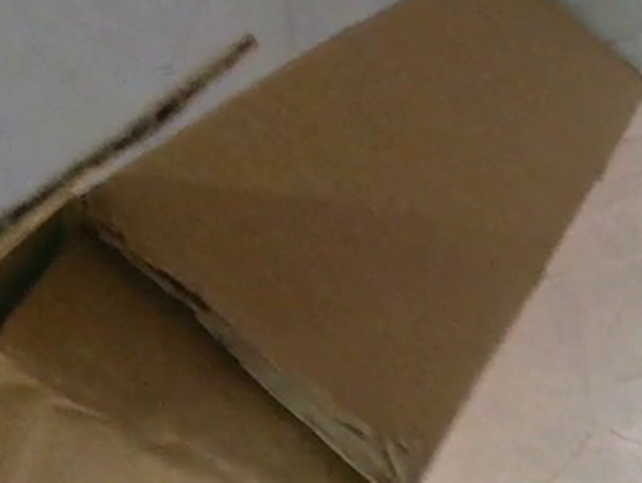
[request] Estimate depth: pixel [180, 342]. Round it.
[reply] Approx. 11 centimeters.
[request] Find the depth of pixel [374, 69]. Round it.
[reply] Approx. 16 centimeters.
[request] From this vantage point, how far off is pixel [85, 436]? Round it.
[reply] Approx. 11 centimeters.
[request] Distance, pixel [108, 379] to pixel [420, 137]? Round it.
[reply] Approx. 7 centimeters.
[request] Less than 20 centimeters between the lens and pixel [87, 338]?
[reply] Yes.
